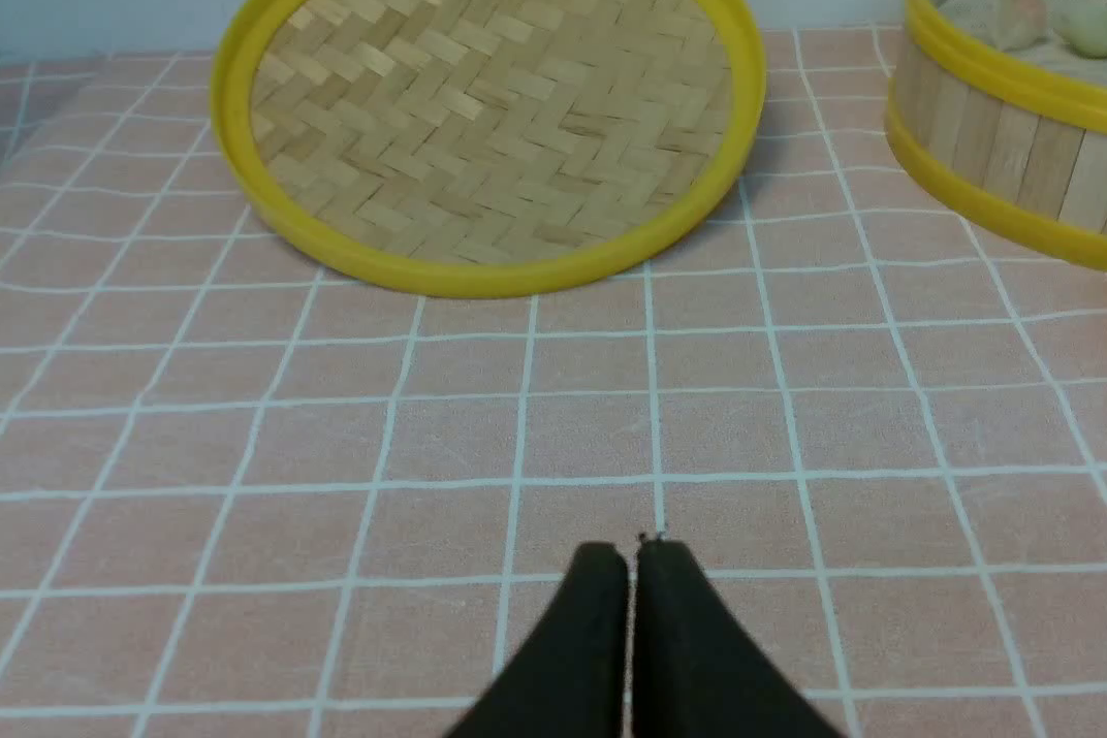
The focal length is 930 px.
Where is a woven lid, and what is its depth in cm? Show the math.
Position in the image: (482, 139)
Edges: (220, 146), (751, 146)
Apparent size = 751 - 220 = 531 px
Real size: about 24.1 cm
Depth = focal length * real size / apparent size = 930 * 24.1 / 531 = 42.2 cm
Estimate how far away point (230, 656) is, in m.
0.269
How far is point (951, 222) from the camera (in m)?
0.422
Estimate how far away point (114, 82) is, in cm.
55.7
